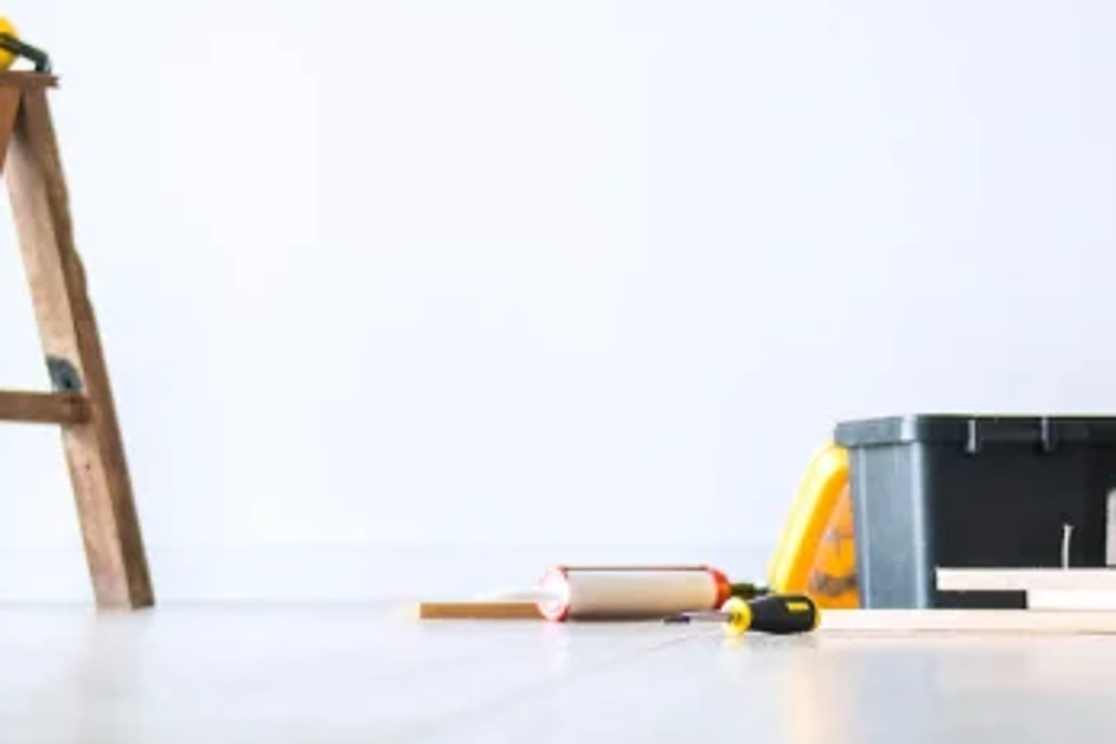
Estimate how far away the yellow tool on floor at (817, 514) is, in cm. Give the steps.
Endpoints: (833, 440), (844, 608)
Physical size ~ 22.3 cm
Apparent size = sqrt((844 - 833)**2 + (608 - 440)**2) = 168 px
Focal length ~ 2090 px
Distance = focal length * physical size / apparent size = 2090 * 22.3 / 168 = 277.4 cm
